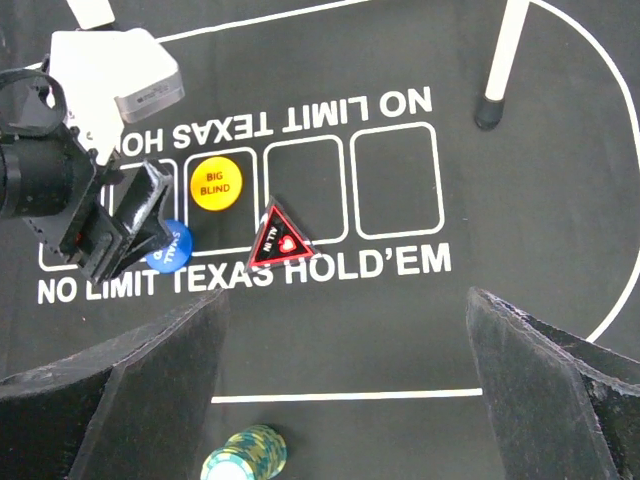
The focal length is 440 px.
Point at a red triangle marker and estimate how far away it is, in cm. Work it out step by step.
Location: (280, 245)
Edges: (248, 263), (294, 226)
Size in the image = sqrt((294 - 248)^2 + (263 - 226)^2) = 59 px
Actual size ≈ 5.1 cm
Depth = focal length * actual size / size in the image = 440 * 5.1 / 59 = 38.0 cm
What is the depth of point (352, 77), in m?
0.381
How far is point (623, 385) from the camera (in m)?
0.071
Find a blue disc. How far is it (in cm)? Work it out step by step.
Location: (165, 260)
Edges: (160, 271), (185, 226)
Size in the image = sqrt((185 - 160)^2 + (271 - 226)^2) = 51 px
Actual size ≈ 4.7 cm
Depth = focal length * actual size / size in the image = 440 * 4.7 / 51 = 40.5 cm
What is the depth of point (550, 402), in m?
0.088
